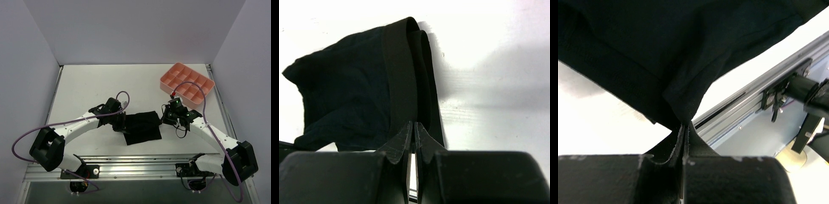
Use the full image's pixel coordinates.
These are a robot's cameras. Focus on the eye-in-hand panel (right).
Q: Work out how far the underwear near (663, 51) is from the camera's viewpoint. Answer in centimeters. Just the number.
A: 16.7
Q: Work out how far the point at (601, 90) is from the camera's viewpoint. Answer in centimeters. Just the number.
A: 16.8
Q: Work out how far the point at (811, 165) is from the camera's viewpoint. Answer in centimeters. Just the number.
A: 209.4
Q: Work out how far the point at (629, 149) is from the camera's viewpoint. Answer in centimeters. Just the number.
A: 23.0
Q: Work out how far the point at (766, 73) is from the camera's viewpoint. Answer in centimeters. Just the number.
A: 35.5
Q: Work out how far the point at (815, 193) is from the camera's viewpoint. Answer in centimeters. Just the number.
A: 200.1
